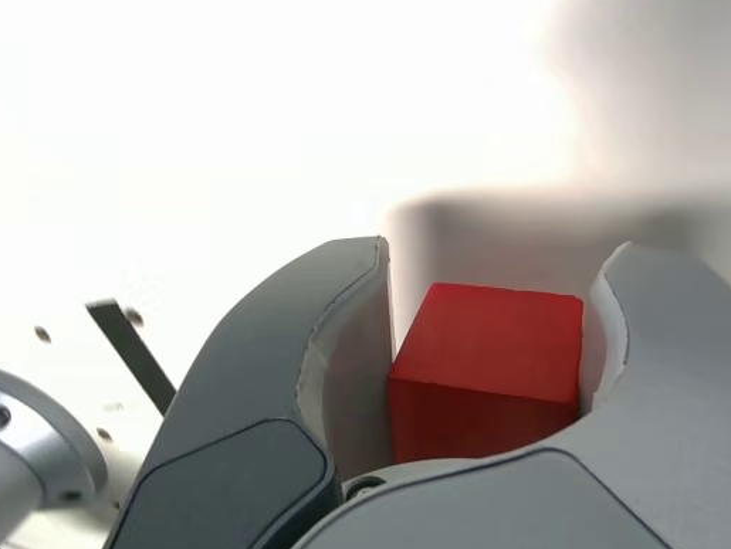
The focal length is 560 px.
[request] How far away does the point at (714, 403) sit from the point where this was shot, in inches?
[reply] Depth: 2.5 inches.
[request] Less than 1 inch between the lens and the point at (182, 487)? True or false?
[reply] False.
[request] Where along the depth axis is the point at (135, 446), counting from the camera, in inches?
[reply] Its depth is about 11.7 inches.
